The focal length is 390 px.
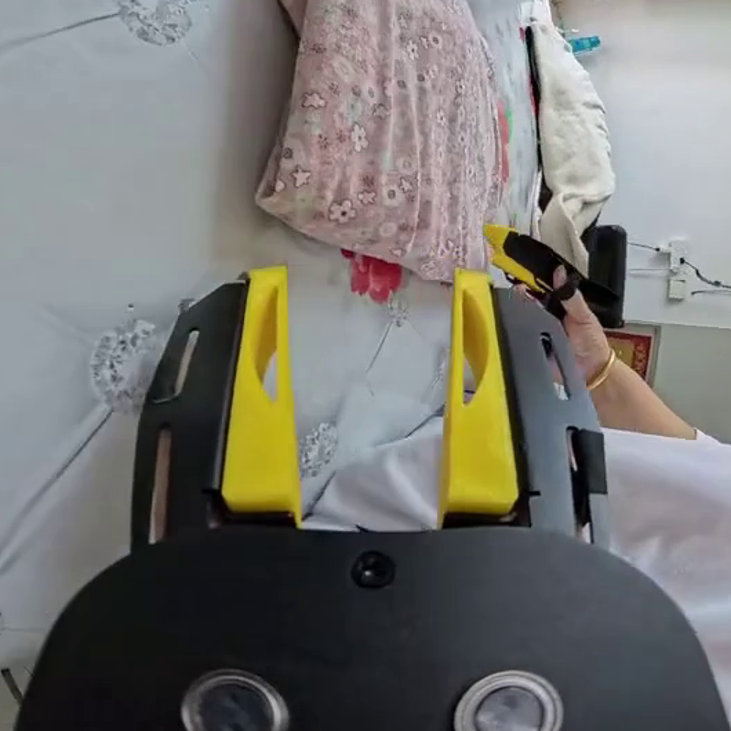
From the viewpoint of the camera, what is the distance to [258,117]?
15.3 centimetres

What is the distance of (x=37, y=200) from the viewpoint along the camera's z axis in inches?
3.49

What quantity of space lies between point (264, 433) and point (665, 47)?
264.2 centimetres

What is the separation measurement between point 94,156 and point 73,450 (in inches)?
4.03

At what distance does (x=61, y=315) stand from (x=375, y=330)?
20.3cm

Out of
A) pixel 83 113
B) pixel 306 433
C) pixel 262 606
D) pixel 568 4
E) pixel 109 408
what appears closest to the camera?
pixel 262 606

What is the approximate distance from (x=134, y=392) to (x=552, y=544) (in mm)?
142

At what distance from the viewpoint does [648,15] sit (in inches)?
46.85

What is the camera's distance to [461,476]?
72 mm

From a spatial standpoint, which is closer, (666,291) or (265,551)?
(265,551)

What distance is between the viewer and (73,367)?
0.113m

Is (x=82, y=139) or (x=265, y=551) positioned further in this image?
(x=82, y=139)

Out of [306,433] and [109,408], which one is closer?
[109,408]

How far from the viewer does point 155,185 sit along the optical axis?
123 millimetres

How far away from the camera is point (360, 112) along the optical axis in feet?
0.503

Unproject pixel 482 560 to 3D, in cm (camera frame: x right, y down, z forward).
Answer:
(1.7, 3.1, 5.5)

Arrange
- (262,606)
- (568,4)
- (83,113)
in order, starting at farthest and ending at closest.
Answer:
1. (568,4)
2. (83,113)
3. (262,606)

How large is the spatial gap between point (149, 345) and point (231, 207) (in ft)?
0.227

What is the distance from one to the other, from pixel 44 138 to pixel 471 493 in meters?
0.153

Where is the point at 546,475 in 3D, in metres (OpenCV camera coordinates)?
(0.035, 0.023, 0.071)

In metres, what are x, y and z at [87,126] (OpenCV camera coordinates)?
(-0.097, -0.074, 0.094)

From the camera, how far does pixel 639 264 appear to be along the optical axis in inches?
70.83

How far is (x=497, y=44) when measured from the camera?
1.560ft
